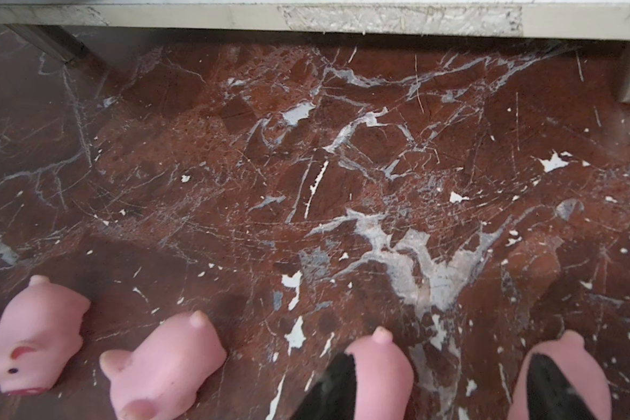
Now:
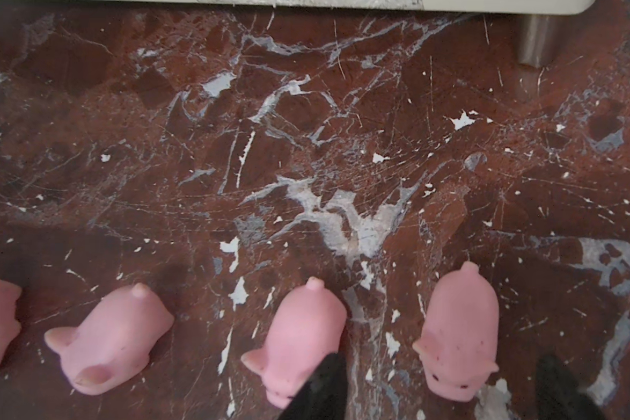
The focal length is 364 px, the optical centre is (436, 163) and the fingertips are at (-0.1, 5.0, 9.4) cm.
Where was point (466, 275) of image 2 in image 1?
[568, 349]
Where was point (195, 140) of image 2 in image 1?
[269, 167]
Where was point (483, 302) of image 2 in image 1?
[593, 387]
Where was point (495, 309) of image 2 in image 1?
[606, 398]
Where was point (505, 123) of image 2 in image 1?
[605, 168]
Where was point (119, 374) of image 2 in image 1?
[164, 412]
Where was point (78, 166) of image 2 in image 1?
[160, 185]
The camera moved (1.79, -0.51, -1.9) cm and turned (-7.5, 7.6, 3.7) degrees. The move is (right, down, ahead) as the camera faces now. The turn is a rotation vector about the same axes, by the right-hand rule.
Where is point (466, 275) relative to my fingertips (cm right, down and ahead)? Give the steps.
In image 1: (568, 349)
Lens distortion: small
With the camera's turn undone = (568, 349) rotated by (7.5, -7.6, -3.7) degrees = (519, 280)
Parallax in x = 519 - 466 = 53 px
Pixels from centre = 519 - 436 = 83 px
Depth = (focal length * move right - pixels from centre * move ahead) / parallax = (364 * 1.79 - 83 * (-1.9)) / 53 = (651.56 - (-157.7)) / 53 = 809.26 / 53 = 15.3 cm
Right of the camera ≈ 1.3 cm
Down from the camera ≈ 4.4 cm
Offset = (right, down, depth) - fingertips = (1.3, 4.4, 15.3) - (-0.1, 5.0, 9.4) = (1.4, -0.6, 5.9) cm
Would the fingertips close on that exact spot? no
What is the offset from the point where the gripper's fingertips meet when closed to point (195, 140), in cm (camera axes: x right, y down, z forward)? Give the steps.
In image 1: (269, 167)
Lens distortion: small
With the camera's turn undone = (269, 167) rotated by (7.5, -7.6, -3.7) degrees = (204, 131)
Parallax in x = 204 - 195 = 9 px, too small to triangulate
Depth ≈ 21.8 cm
Right of the camera = (x - centre x) * depth / focal length = (195 - 436) * 21.8 / 364 = -14.4 cm
Down from the camera = (y - centre y) * depth / focal length = (140 - 163) * 21.8 / 364 = -1.4 cm
Offset = (right, down, depth) - fingertips = (-14.4, -1.4, 21.8) - (-0.1, 5.0, 9.4) = (-14.3, -6.4, 12.4) cm
Would the fingertips close on that exact spot? no
